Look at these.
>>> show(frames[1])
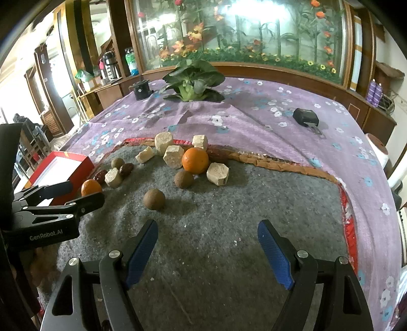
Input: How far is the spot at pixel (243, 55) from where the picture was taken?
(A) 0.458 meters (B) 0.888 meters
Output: B
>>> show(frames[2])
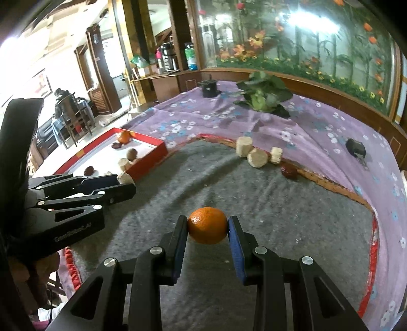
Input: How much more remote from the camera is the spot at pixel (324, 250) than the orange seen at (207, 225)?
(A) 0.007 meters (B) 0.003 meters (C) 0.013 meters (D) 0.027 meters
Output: D
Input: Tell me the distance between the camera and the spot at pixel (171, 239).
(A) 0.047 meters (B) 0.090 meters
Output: B
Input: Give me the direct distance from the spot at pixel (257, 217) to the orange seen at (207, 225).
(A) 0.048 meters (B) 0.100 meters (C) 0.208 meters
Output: B
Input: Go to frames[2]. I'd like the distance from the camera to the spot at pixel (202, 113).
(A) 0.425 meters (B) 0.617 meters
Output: A
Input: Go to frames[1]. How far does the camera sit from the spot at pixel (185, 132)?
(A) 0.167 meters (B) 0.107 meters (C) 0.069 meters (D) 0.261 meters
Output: D
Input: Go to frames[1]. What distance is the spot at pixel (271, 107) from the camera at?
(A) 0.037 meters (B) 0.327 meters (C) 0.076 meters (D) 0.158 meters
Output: B
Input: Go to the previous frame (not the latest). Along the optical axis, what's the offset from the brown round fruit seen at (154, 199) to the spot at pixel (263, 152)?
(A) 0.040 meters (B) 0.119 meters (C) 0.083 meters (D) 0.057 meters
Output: D
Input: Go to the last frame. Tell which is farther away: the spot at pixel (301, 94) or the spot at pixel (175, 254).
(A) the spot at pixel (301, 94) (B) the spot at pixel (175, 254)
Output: A
